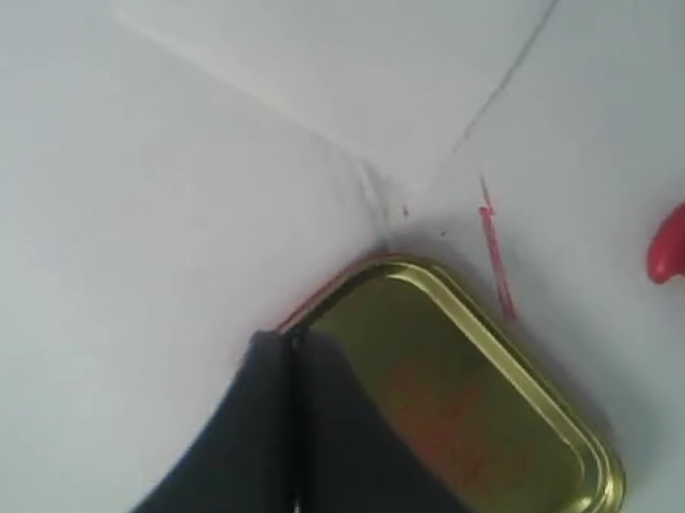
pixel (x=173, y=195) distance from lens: 21.9 centimetres
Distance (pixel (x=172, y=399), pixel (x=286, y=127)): 9.2 centimetres
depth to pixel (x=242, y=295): 23.3 centimetres
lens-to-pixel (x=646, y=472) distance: 28.4 centimetres
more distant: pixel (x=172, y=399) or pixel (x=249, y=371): Pixel (x=172, y=399)
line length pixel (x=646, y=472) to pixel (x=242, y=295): 15.5 centimetres
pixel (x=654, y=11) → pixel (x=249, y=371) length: 18.0 centimetres
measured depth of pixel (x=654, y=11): 22.5 centimetres
